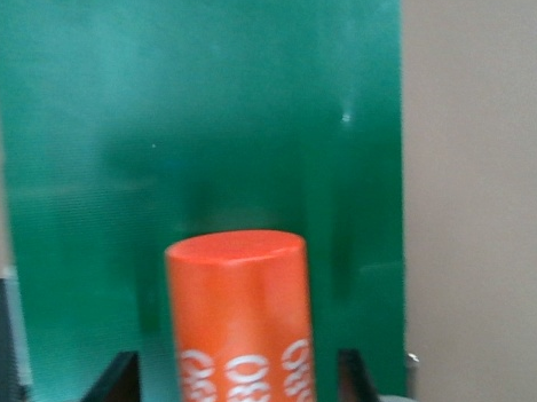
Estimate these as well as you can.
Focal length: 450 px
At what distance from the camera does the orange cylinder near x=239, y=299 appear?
Around 5.0 inches.
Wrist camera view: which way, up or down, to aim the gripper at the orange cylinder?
Up.
